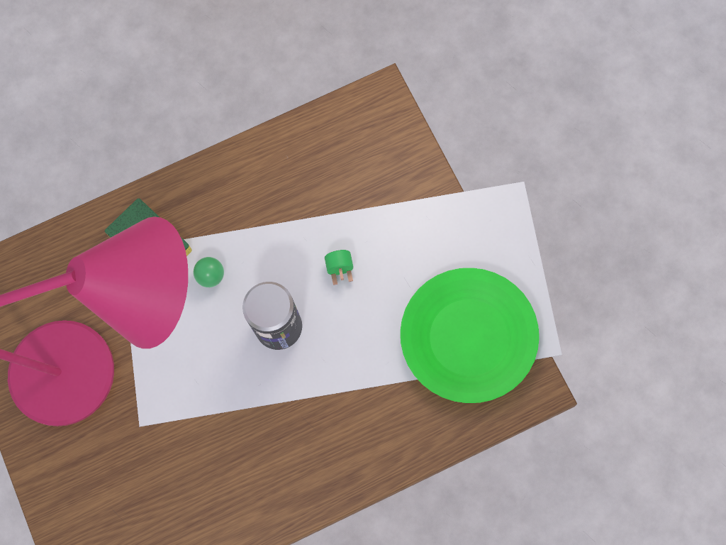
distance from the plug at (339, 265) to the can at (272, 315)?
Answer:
0.14 m
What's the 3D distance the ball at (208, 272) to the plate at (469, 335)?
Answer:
0.37 m
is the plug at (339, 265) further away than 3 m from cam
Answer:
no
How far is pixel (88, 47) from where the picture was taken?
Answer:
2.36 m
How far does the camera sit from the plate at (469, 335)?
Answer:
1.50 m
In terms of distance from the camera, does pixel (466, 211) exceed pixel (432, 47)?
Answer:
no
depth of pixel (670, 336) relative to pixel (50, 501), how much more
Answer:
0.65 m
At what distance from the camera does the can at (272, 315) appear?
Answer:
1.40 m
